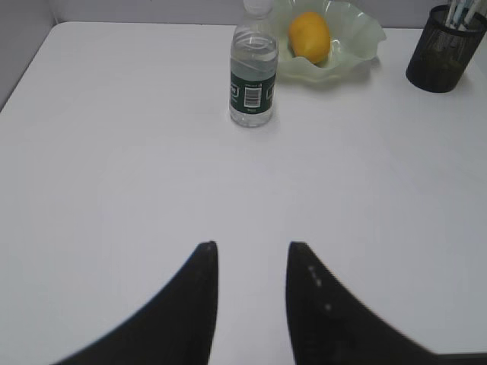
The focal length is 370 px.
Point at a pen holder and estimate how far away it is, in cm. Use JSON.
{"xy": [445, 49], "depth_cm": 53.6}
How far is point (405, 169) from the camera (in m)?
0.465
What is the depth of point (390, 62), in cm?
62.7
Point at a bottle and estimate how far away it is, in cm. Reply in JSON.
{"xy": [254, 52], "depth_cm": 43.4}
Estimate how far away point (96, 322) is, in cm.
32.9
